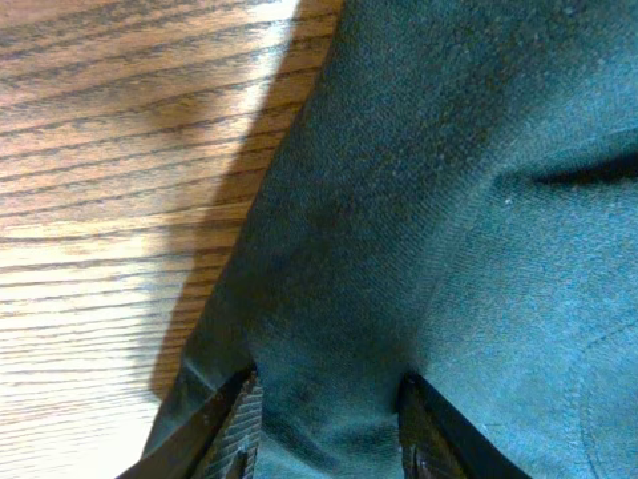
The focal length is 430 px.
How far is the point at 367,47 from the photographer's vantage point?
0.103 meters

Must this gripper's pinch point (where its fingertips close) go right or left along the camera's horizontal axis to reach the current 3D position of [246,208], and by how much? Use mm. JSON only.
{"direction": "left", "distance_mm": 24}

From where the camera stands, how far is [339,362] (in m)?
0.129

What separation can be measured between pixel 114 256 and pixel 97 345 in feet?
0.125

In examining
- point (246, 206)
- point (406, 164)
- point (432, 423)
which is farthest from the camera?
point (246, 206)

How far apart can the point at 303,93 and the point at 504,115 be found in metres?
0.051

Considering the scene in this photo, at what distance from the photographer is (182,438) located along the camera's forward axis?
0.210ft

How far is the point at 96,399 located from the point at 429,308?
5.01 inches

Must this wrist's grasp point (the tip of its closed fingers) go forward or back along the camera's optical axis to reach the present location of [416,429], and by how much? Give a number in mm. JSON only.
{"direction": "back", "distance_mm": 17}

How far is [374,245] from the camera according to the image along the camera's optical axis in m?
0.115

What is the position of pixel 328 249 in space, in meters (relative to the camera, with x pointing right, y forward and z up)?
(0.003, 0.118, -0.003)

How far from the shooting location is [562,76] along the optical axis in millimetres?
96

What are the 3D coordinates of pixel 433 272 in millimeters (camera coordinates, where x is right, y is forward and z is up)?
(32, 119, -9)

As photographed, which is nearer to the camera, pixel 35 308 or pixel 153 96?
pixel 153 96

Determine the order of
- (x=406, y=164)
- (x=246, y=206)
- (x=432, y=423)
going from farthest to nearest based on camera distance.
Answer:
1. (x=246, y=206)
2. (x=406, y=164)
3. (x=432, y=423)

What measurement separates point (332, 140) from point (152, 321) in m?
0.087

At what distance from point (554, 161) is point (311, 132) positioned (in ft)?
0.207

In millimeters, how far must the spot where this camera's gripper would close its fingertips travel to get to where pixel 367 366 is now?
36

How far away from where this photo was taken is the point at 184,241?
5.23 inches

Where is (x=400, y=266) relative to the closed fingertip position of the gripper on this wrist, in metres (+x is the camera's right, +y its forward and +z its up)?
(0.020, 0.022, 0.027)

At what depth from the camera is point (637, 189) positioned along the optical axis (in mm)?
108

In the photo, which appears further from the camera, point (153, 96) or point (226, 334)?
point (226, 334)

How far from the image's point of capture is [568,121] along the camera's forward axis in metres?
0.102

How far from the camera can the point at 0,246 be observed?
0.125 metres

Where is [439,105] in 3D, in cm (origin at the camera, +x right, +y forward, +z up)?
(2.9, 10.4, 3.2)

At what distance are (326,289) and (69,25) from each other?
89mm
